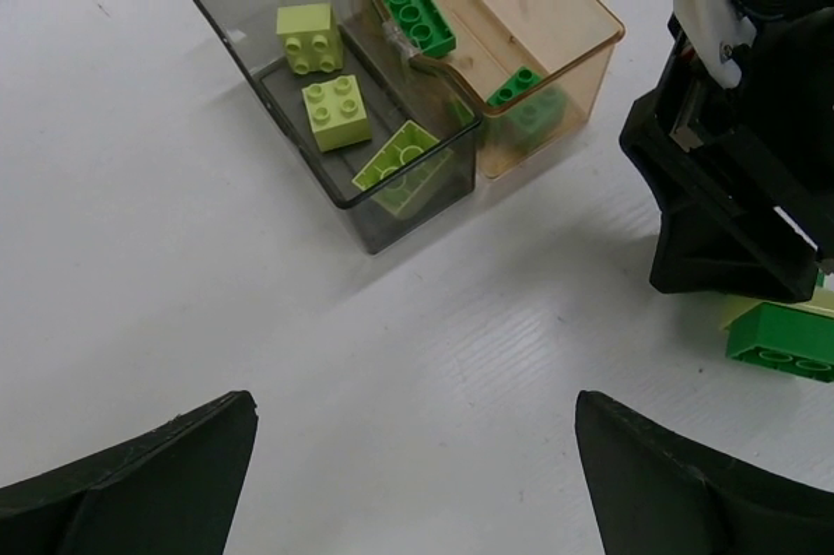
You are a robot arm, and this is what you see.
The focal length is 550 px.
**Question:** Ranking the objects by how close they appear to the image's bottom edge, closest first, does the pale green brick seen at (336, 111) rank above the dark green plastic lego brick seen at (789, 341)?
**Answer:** no

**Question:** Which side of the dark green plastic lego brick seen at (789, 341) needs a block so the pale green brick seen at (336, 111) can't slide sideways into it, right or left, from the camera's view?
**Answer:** left

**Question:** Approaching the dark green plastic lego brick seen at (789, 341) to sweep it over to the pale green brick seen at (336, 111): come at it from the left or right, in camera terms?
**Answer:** right

